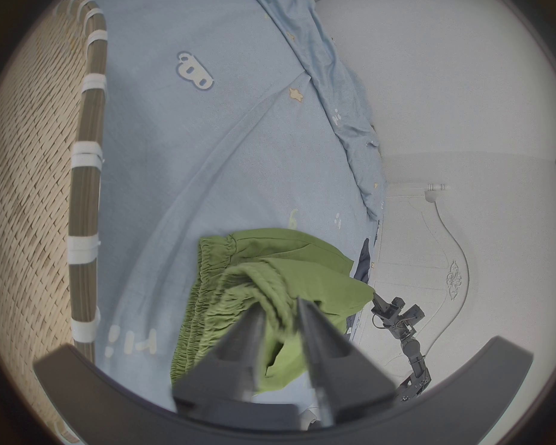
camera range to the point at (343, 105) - 34.1 centimetres.
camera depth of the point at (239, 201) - 16.4 centimetres.
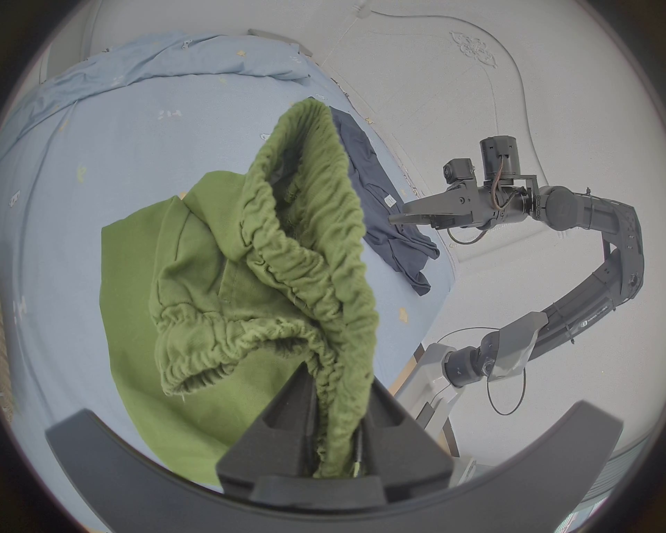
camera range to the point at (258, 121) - 32.2 centimetres.
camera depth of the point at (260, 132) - 31.7 centimetres.
